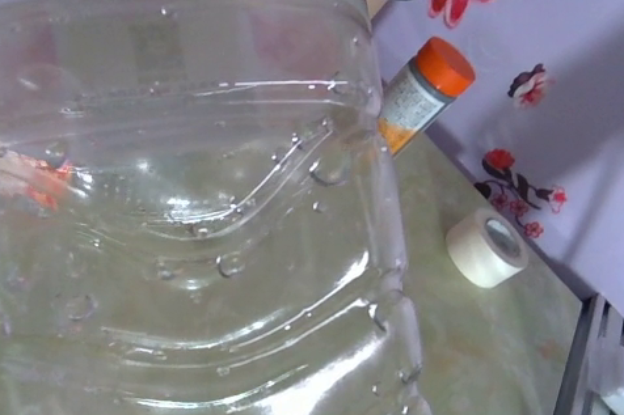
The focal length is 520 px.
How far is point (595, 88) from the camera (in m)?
0.523
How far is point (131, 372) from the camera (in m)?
0.076
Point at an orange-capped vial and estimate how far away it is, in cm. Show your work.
Position in the image: (424, 92)
Opposite edges: (397, 73), (438, 114)
Size in pixels = sqrt((438 - 397)^2 + (114 - 73)^2) = 58 px
Physical size ≈ 4.9 cm
Distance from the camera = focal length * physical size / size in pixels = 520 * 4.9 / 58 = 43.9 cm
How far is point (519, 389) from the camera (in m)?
0.422
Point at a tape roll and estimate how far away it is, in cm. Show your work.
Position in the image: (487, 248)
Opposite edges: (465, 217), (507, 280)
Size in pixels = sqrt((507 - 465)^2 + (280 - 217)^2) = 76 px
Physical size ≈ 6.6 cm
Distance from the camera = focal length * physical size / size in pixels = 520 * 6.6 / 76 = 45.2 cm
